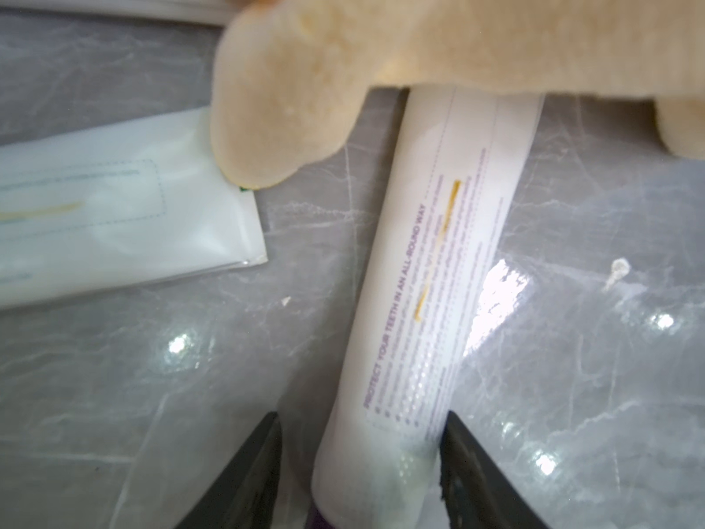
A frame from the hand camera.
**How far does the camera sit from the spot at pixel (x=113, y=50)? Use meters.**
About 0.095 m.

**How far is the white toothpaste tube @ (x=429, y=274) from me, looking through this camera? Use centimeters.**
About 8.6 cm.

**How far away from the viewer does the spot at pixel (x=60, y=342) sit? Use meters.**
Roughly 0.093 m from the viewpoint.

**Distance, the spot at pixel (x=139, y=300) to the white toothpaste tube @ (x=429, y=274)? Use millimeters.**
I get 90 mm.

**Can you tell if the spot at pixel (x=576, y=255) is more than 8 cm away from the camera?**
yep

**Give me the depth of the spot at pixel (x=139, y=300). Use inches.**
Depth: 3.7 in.

